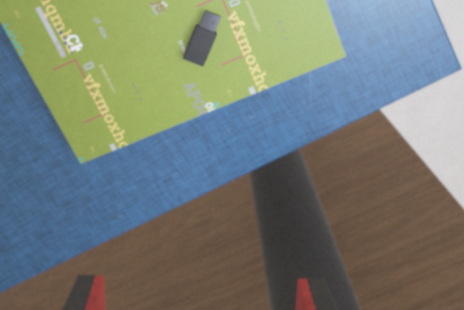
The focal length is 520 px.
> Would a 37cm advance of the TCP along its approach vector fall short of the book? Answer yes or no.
No
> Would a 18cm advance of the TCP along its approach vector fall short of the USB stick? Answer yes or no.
Yes
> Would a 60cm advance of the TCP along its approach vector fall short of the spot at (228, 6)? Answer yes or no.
No
